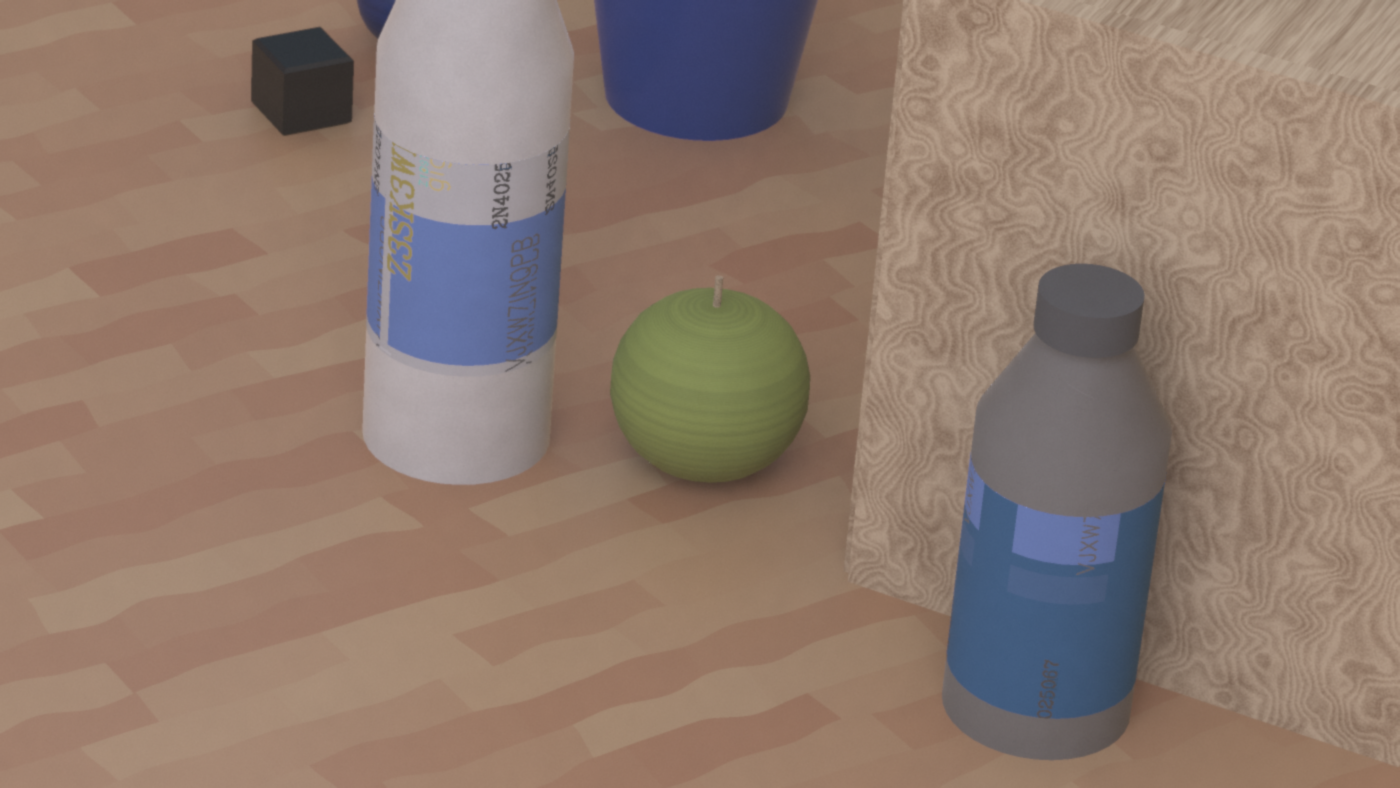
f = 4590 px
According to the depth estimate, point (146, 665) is 1.35 m from the camera.
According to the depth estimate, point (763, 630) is 1.39 m from the camera.
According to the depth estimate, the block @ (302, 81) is 1.62 m from the camera.
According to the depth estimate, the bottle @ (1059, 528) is 1.30 m from the camera.
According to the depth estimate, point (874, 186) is 1.63 m from the camera.
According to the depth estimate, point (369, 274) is 1.43 m from the camera.
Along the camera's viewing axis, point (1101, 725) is 1.34 m out.
